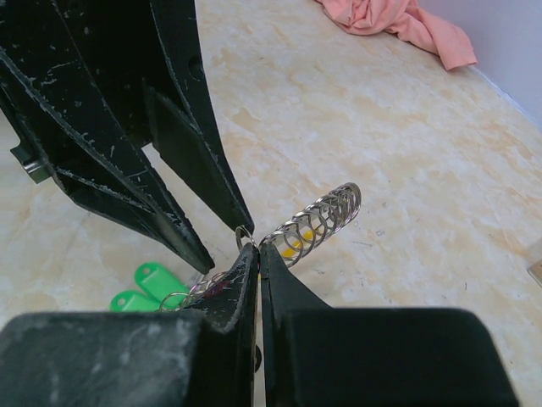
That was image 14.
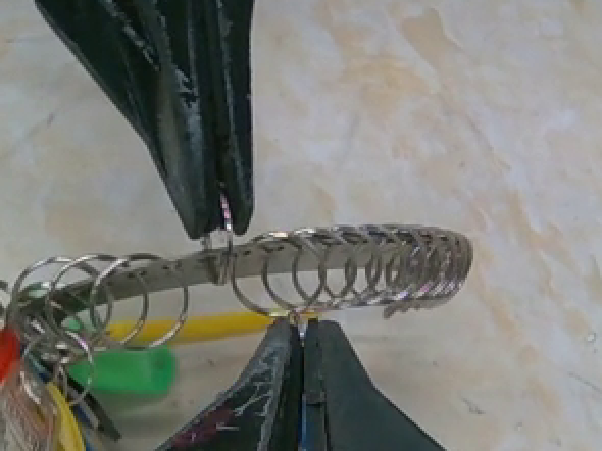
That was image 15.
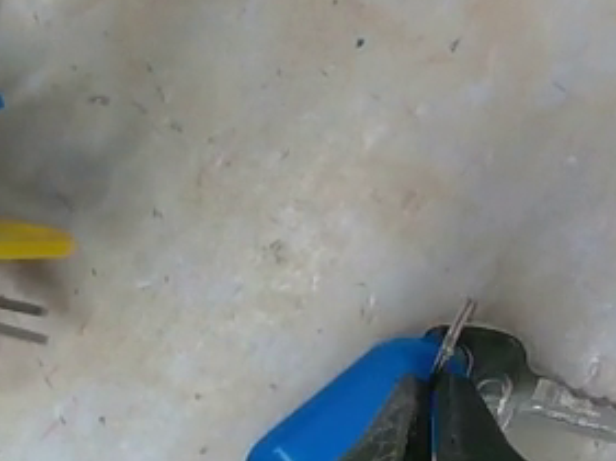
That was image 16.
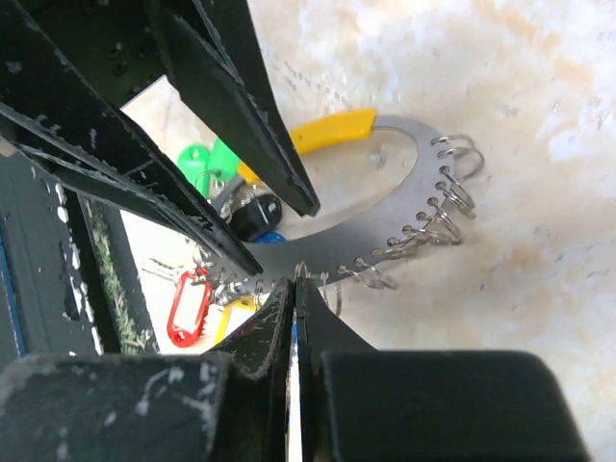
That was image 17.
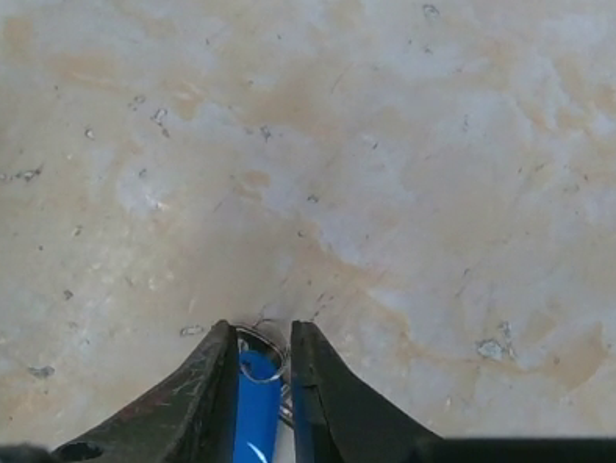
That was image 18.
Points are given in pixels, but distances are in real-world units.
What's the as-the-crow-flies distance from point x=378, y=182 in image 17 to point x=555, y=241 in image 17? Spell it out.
eighty-six millimetres
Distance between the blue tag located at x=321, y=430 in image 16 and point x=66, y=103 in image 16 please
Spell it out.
seventy-four millimetres
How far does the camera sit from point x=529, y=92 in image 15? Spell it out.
three hundred ninety-seven millimetres
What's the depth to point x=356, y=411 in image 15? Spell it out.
ninety-eight millimetres
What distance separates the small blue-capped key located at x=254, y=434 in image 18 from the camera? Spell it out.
one hundred sixty-six millimetres
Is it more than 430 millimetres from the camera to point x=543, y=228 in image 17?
no
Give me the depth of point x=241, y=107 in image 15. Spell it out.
one hundred sixty-nine millimetres
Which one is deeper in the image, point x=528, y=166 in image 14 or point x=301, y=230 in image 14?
point x=528, y=166 in image 14
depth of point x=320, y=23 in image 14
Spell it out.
five hundred sixty-one millimetres
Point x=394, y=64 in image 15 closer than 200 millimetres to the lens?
no
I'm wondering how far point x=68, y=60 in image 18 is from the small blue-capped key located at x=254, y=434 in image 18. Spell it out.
one hundred twelve millimetres
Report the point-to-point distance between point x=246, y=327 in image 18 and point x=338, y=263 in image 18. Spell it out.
thirty-one millimetres
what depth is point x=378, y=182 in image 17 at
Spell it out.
one hundred ninety-seven millimetres
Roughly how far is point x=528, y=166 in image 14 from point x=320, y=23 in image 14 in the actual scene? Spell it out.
three hundred eighty-eight millimetres
